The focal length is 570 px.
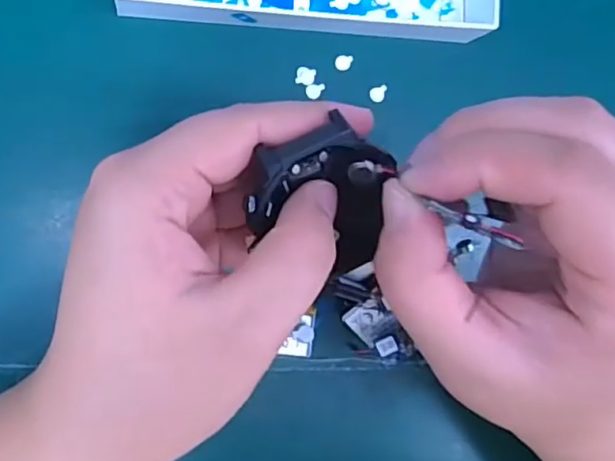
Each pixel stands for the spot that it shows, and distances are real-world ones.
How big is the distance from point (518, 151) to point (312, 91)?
14.1cm

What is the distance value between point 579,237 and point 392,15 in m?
0.171

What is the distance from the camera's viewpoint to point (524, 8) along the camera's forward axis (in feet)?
0.956

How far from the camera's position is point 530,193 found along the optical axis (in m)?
0.145

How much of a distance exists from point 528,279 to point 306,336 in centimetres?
11.4

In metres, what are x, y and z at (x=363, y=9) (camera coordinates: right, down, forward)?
(0.027, -0.109, 0.274)

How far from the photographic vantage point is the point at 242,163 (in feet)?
0.537

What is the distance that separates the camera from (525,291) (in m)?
0.177

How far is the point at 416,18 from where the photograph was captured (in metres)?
0.282

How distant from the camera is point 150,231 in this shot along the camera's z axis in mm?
149

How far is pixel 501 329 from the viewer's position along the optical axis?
0.171 meters

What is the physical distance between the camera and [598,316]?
6.07 inches

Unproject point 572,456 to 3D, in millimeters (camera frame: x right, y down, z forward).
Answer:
(85, 71, 222)

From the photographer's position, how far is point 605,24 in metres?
0.310

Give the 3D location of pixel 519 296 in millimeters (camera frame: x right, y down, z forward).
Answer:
(57, 16, 175)

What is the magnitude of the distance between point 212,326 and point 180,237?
25 millimetres
